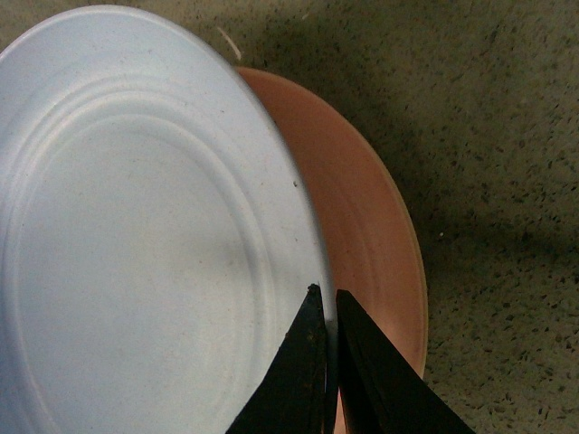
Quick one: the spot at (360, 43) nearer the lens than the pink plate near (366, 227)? No.
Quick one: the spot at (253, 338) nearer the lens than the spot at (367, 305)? Yes.
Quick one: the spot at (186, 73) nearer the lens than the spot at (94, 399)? Yes.
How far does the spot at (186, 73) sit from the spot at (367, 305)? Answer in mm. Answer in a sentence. The vector from the spot at (367, 305) to the spot at (186, 73) has a length of 110 mm.
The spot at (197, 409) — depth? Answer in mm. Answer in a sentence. The estimated depth of the spot at (197, 409) from the camera is 129 mm.
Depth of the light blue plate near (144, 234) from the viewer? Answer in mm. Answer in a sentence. In this image, the depth of the light blue plate near (144, 234) is roughly 140 mm.
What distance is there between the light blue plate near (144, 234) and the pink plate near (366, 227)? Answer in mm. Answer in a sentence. Going straight from the light blue plate near (144, 234) to the pink plate near (366, 227) covers 87 mm.
